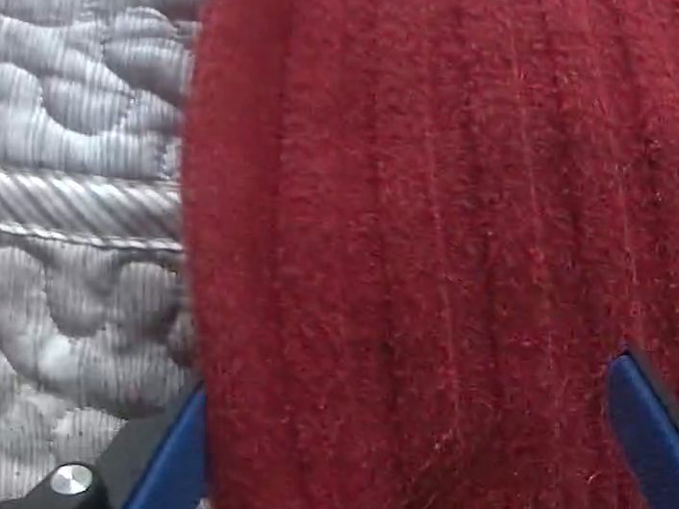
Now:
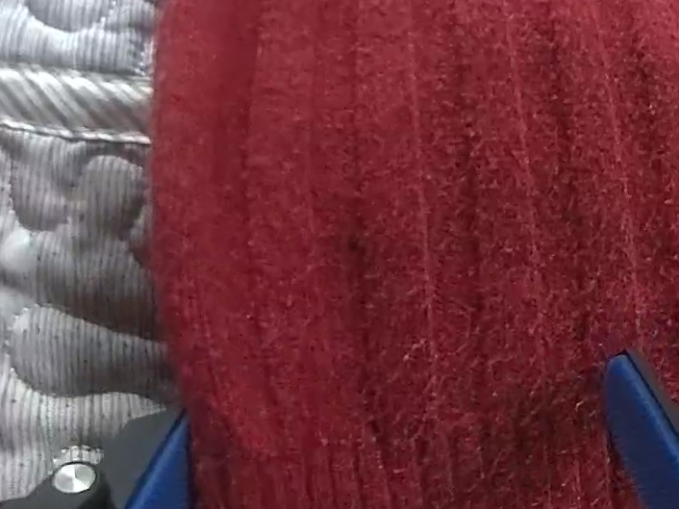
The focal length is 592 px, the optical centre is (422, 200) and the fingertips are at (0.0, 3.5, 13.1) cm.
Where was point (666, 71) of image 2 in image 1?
[673, 157]
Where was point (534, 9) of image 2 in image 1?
[546, 100]
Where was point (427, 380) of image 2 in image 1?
[456, 465]
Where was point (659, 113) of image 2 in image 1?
[665, 199]
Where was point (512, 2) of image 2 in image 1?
[525, 95]
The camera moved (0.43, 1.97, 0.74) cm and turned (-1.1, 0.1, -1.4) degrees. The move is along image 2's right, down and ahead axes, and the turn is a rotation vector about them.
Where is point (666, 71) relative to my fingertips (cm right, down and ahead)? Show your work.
Same point in image 1: (673, 157)
Lens distortion: too large to triangulate
Depth ≈ 13.9 cm
Right of the camera ≈ 6.2 cm
Down from the camera ≈ -3.3 cm
Offset = (right, down, depth) - fingertips = (6.2, -3.3, 13.9) - (0.0, 3.5, 13.1) = (6.2, -6.8, 0.8) cm
If I closed now, would that point be between the fingertips? no
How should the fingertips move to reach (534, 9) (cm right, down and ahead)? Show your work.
Same point in image 1: (546, 100)
Lens distortion: too large to triangulate
Depth ≈ 13.9 cm
Right of the camera ≈ 2.8 cm
Down from the camera ≈ -4.7 cm
Offset = (right, down, depth) - fingertips = (2.8, -4.7, 13.9) - (0.0, 3.5, 13.1) = (2.8, -8.2, 0.8) cm
If I closed now, would that point be between the fingertips? no
